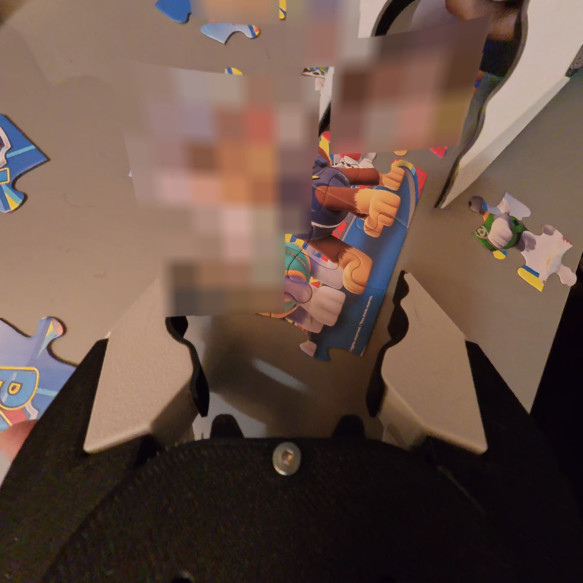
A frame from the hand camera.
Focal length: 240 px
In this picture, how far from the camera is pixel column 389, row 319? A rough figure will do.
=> Approx. 15 centimeters
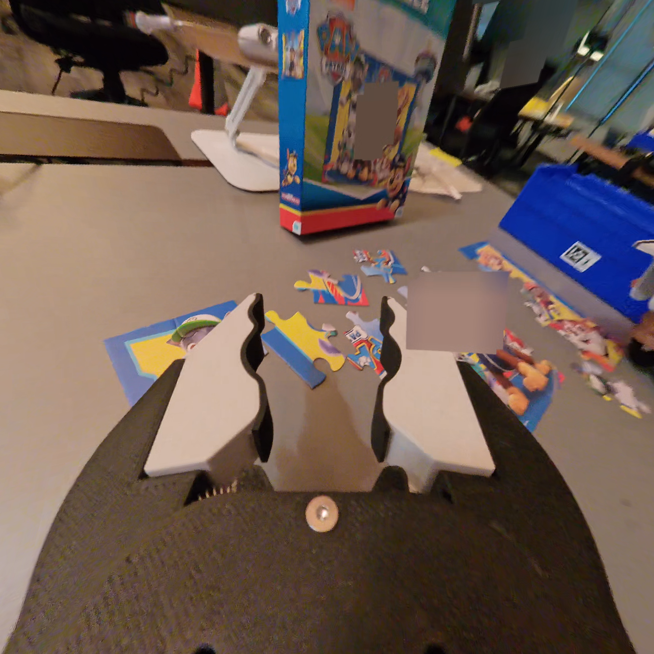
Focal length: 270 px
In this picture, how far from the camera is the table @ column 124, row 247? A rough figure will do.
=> Approx. 23 centimeters
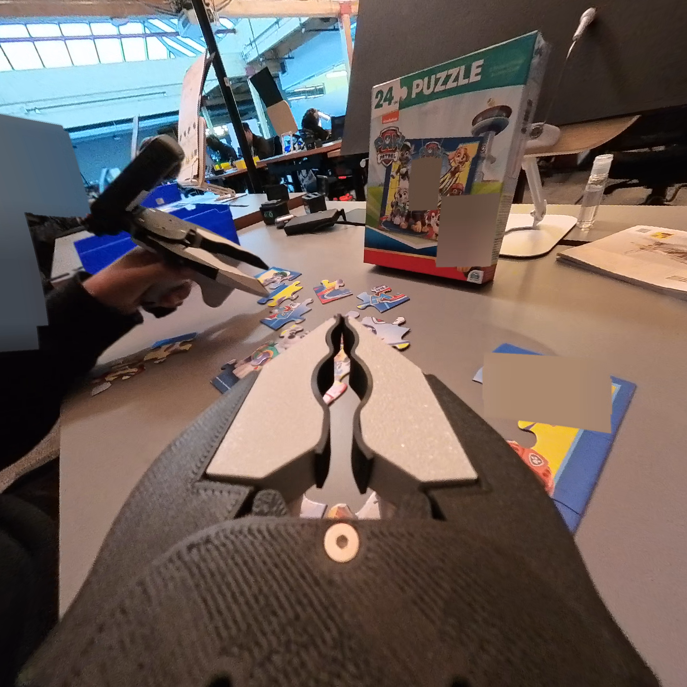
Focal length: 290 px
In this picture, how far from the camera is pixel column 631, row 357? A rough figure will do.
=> Approx. 22 centimeters
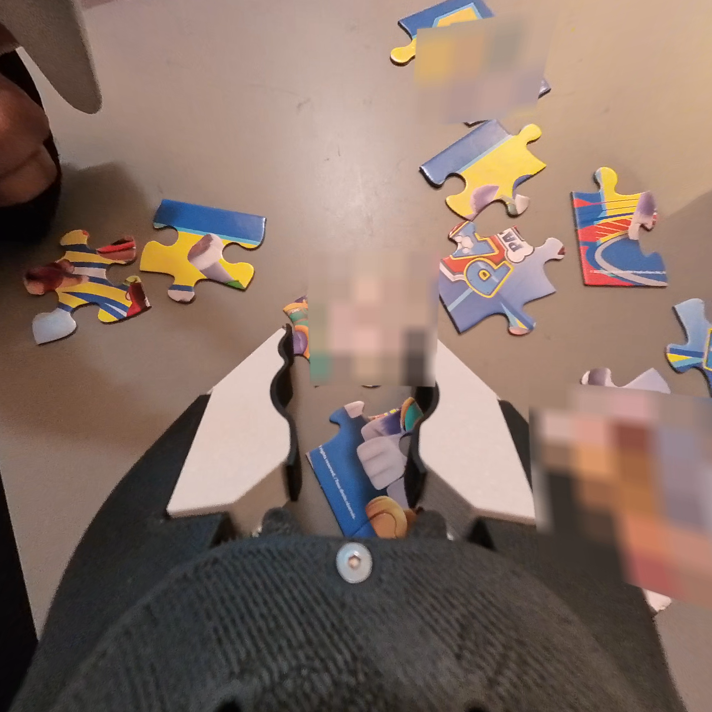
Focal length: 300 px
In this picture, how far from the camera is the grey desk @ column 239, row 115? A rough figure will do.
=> Approx. 18 centimeters
